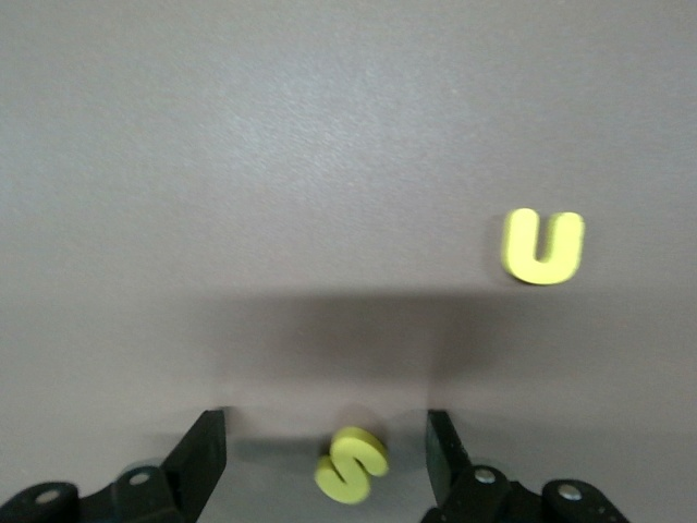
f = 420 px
<question>How far off is pixel <669, 29> from whoever took this picture in inches?</question>
<answer>about 5.3 in</answer>
<question>Checking: how far is pixel <465, 171> from pixel <512, 337> in inches?</question>
<answer>about 2.3 in</answer>
<question>What's the camera depth reading for pixel <169, 214> in inches?</question>
<answer>about 5.8 in</answer>
